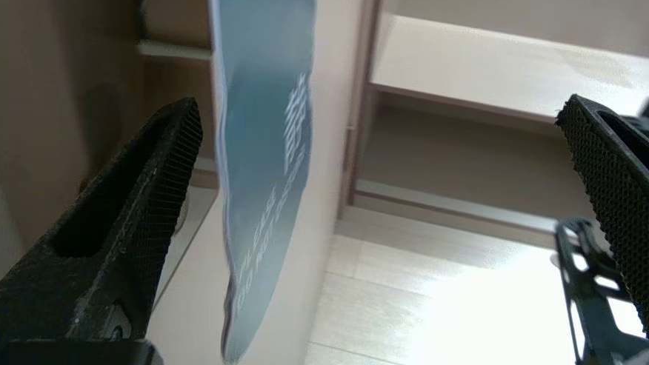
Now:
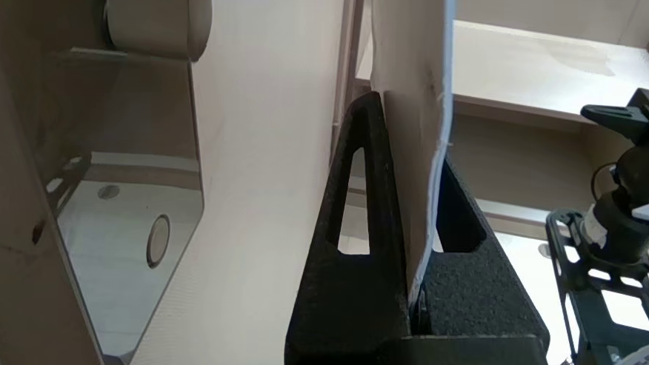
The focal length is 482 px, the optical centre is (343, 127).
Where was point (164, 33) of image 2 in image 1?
[191, 27]
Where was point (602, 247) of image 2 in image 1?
[610, 256]
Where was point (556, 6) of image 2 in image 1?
[575, 16]
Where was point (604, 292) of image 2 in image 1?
[610, 300]
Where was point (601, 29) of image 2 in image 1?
[620, 41]
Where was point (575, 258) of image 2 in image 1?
[583, 266]
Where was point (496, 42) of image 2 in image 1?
[513, 51]
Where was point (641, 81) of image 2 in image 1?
out of view
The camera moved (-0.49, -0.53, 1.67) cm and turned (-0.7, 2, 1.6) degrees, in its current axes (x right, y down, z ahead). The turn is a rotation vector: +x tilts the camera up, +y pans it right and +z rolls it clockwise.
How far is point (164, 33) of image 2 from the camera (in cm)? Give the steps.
Match in image 1: (191, 27)
Lens distortion: small
Corrected for the turn = (191, 27) rotated by (0.7, -2, -1.6) degrees = (169, 24)
Parallax in y = 24 - 33 = -9 px, too small to triangulate
Estimated depth: about 9.2 cm
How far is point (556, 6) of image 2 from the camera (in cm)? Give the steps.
Match in image 1: (575, 16)
Lens distortion: small
Corrected for the turn = (575, 16) rotated by (0.7, -2, -1.6) degrees = (552, 5)
Parallax in x = 552 - 556 = -4 px, too small to triangulate
Estimated depth: about 148.0 cm
